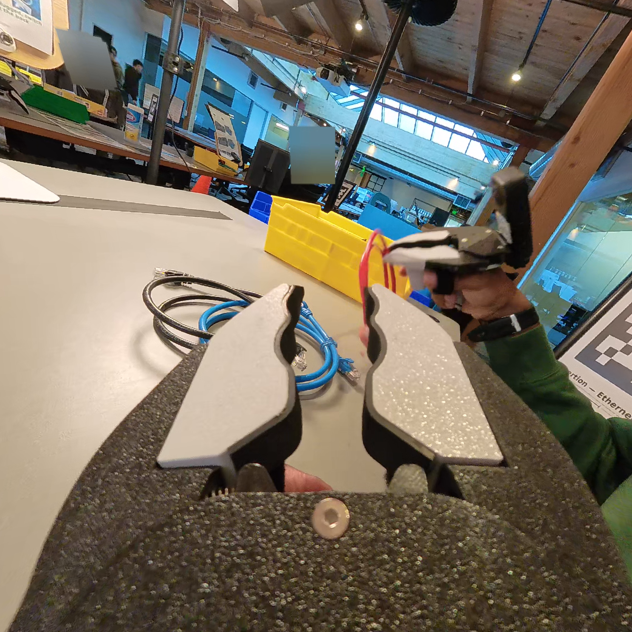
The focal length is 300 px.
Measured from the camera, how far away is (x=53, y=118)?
1.658 metres

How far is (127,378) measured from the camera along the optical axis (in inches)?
8.45

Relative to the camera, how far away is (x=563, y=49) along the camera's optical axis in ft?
11.057

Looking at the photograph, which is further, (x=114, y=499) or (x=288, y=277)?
(x=288, y=277)

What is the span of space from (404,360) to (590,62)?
485.1cm

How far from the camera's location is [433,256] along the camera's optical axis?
14.37 inches

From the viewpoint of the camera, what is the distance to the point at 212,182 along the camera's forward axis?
4.755 meters

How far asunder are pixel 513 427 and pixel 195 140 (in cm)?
536.1

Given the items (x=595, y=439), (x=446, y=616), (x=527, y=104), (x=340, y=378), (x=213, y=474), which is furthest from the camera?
(x=527, y=104)

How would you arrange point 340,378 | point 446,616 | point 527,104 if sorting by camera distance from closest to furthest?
point 446,616, point 340,378, point 527,104

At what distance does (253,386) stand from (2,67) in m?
3.049

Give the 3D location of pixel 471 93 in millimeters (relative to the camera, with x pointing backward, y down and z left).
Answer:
(-4616, -3508, -2470)

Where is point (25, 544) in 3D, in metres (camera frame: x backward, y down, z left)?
(-0.127, 0.089, 0.112)

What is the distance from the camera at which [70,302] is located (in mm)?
262

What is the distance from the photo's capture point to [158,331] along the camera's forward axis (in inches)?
10.58

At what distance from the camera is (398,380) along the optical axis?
7.9cm

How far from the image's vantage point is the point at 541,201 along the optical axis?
56.84 inches

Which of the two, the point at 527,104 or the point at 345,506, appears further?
the point at 527,104

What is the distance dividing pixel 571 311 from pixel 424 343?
487.5 cm

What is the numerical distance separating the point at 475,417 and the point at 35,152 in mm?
2032

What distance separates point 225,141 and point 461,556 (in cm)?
331.5

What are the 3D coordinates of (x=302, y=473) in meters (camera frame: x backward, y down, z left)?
(-0.193, 0.099, 0.008)
